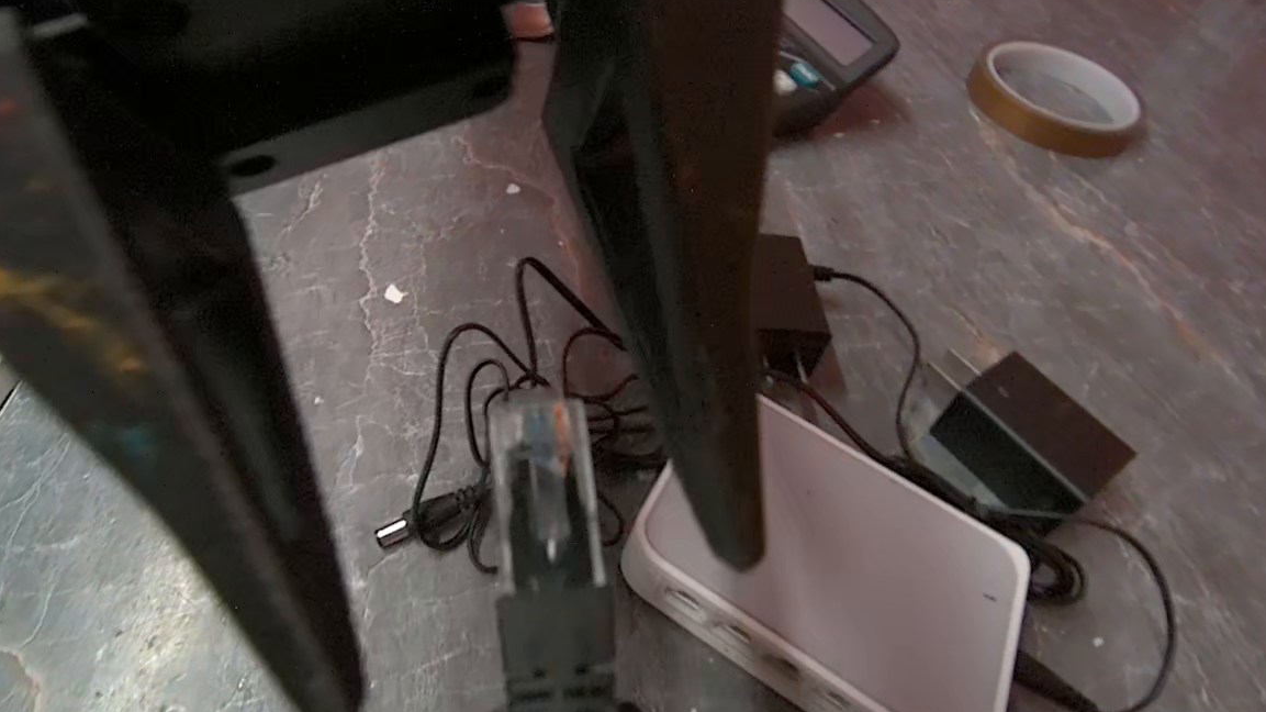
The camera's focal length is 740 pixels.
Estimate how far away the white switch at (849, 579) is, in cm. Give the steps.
True size ≈ 7.4 cm
Endpoints: (780, 695), (908, 481)
Size in the image = √((908 - 780)² + (695 - 481)²) = 249 px
Depth = focal length × true size / size in the image = 740 × 7.4 / 249 = 22.0 cm
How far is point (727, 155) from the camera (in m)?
0.081
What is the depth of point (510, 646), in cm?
8.3
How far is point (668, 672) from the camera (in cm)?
21.3
